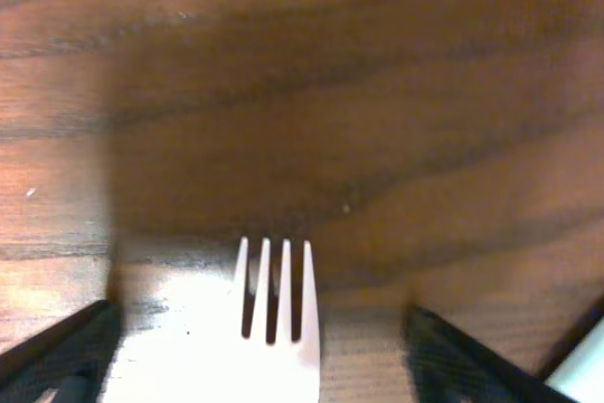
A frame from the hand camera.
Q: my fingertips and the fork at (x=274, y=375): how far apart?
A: 1.8 centimeters
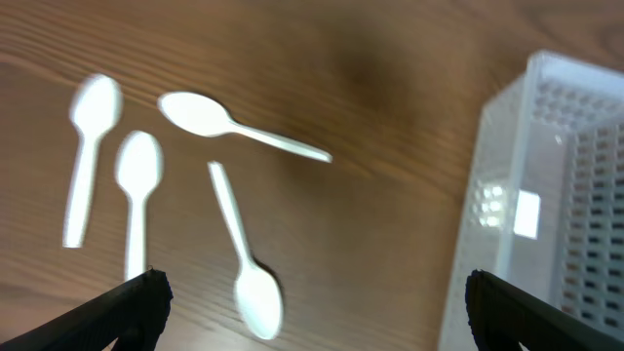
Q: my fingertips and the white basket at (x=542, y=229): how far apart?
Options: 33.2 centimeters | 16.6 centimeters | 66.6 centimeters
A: 33.2 centimeters
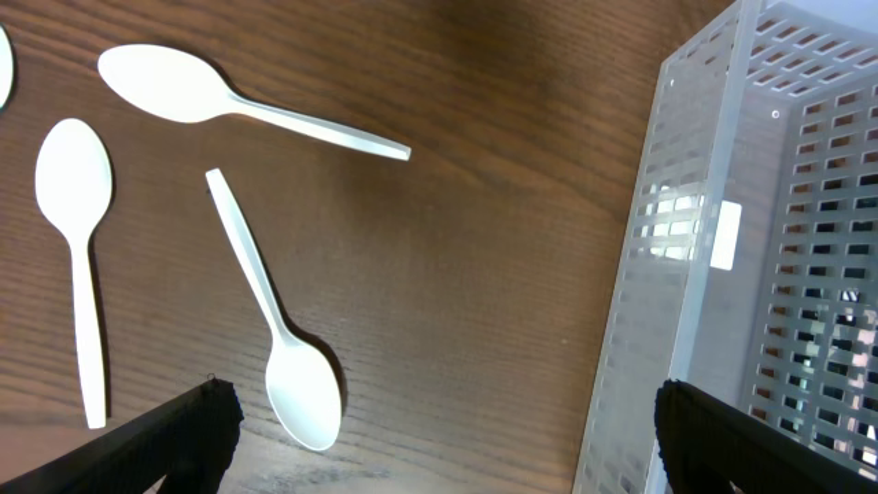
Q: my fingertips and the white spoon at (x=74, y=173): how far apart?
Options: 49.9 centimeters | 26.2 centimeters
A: 26.2 centimeters
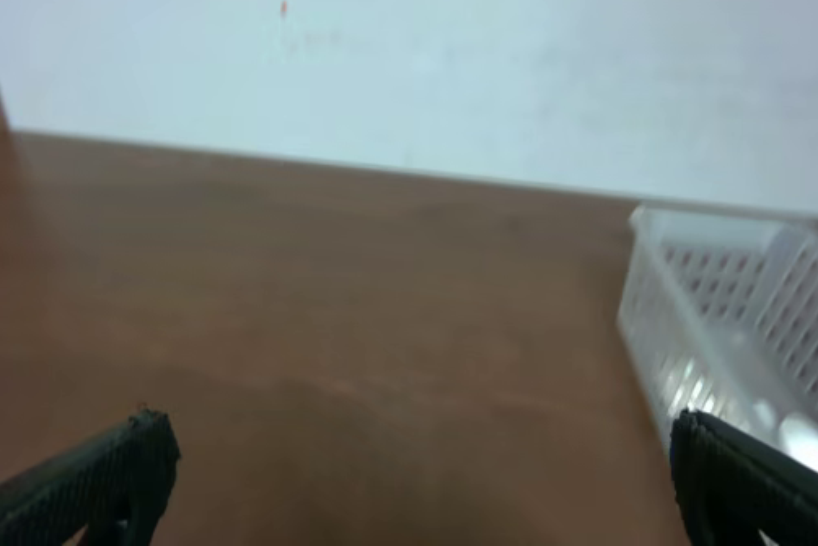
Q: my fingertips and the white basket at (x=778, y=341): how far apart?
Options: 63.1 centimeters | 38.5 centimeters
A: 38.5 centimeters
